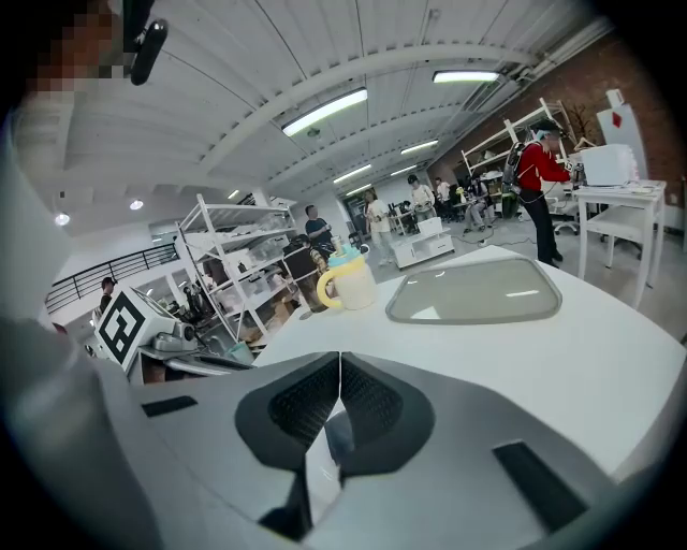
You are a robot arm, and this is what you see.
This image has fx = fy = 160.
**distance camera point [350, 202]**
Close to 488.7 centimeters.

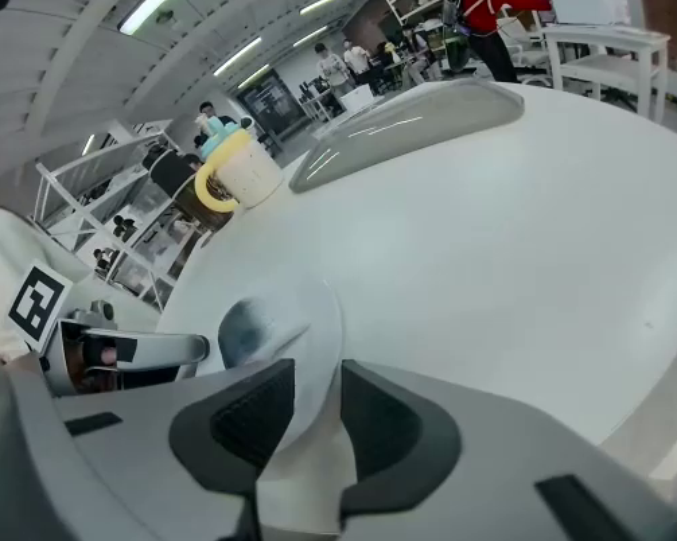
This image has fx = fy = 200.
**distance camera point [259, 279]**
Close to 22.1 centimeters.

